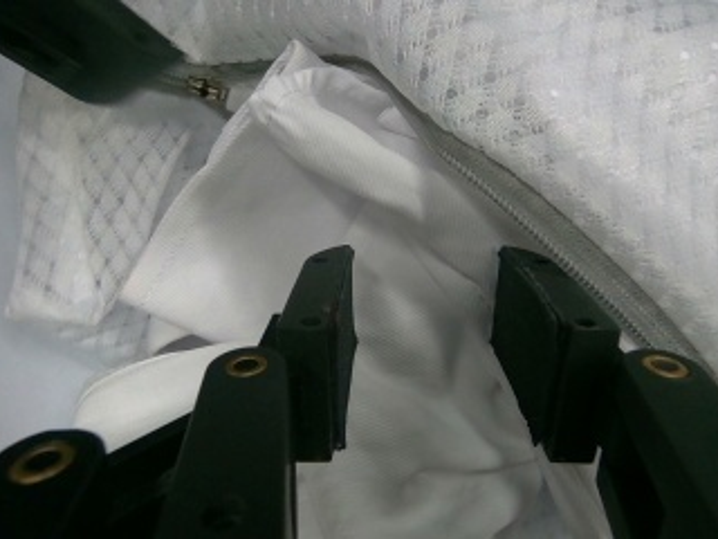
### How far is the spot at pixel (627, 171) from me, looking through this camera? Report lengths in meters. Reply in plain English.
It's 0.086 meters away.

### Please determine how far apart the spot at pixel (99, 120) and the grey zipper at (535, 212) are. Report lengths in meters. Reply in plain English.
approx 0.145 meters

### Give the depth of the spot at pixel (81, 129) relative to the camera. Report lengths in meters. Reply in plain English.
Roughly 0.163 meters from the viewpoint.

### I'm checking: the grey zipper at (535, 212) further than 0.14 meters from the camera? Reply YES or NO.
NO

